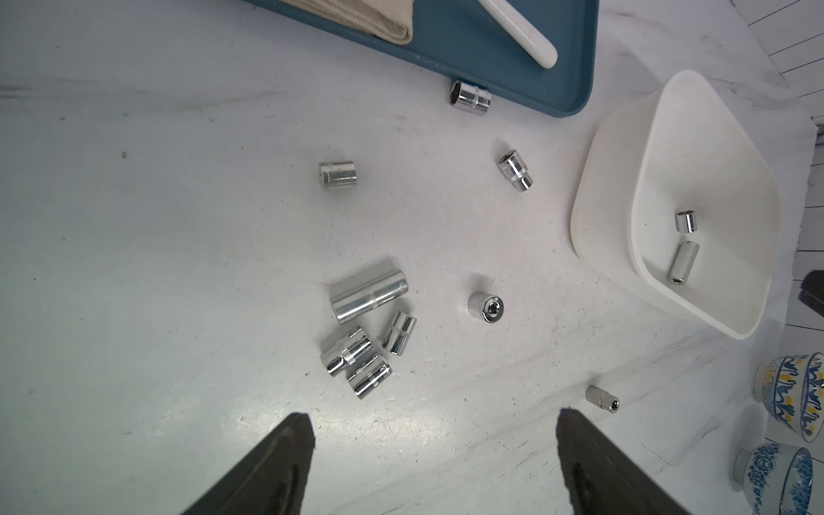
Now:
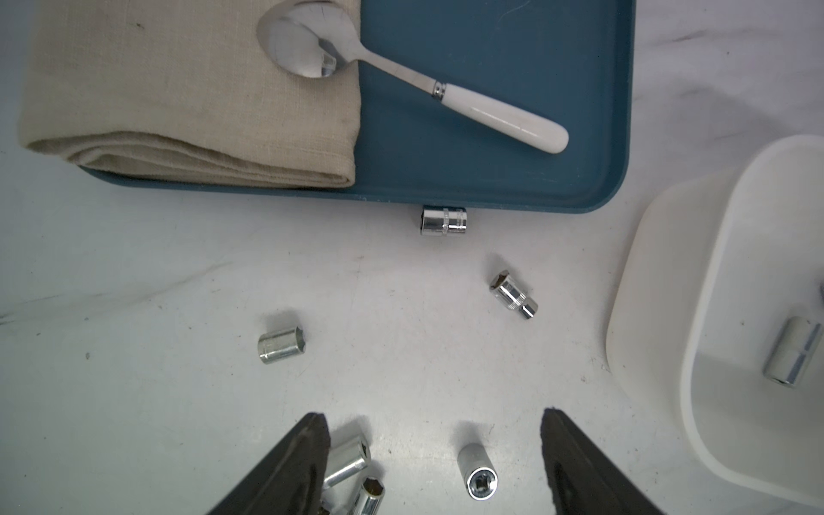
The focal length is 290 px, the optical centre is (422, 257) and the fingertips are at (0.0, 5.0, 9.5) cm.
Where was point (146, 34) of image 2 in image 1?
out of view
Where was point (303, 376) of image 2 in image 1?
[348, 214]
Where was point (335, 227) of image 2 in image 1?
[383, 83]
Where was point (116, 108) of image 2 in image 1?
out of view
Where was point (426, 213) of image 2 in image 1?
[462, 86]
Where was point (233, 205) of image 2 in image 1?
[294, 37]
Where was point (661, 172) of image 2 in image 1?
[607, 106]
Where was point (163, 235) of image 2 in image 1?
[220, 48]
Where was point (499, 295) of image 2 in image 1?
[506, 167]
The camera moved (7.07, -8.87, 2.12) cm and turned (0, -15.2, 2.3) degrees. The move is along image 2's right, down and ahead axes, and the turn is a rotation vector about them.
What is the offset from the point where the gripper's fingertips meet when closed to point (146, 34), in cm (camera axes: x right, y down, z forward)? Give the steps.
In image 1: out of view, so can't triangulate
Depth by eye ≈ 13.5 cm
Right of the camera ≈ -12.9 cm
Down from the camera ≈ -9.7 cm
From the fingertips = (right, down, depth) − fingertips = (-12.9, -9.7, 13.5) − (0.0, 5.0, 9.5) = (-12.9, -14.7, 4.0) cm
Between the fingers? no
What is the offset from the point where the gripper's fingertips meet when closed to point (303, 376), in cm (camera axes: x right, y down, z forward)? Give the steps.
In image 1: (348, 214)
Lens distortion: small
Without the rotation = (348, 214) rotated by (0, 15.2, -2.3) degrees = (425, 217)
Parallax in y = 217 − 376 = -159 px
Pixels from centre = 217 − 257 = -40 px
Depth = (focal length × move down − pixels from centre × move ahead) ÷ parallax = (290 × (-8.87) − (-40) × 2.12) ÷ (-159) = (-2572.3 − (-84.8)) ÷ (-159) = -2487.5 ÷ (-159) = 15.6 cm
Right of the camera ≈ -6.5 cm
Down from the camera ≈ 6.1 cm
From the fingertips = (right, down, depth) − fingertips = (-6.5, 6.1, 15.6) − (0.0, 5.0, 9.5) = (-6.5, 1.1, 6.1) cm
Between the fingers? no
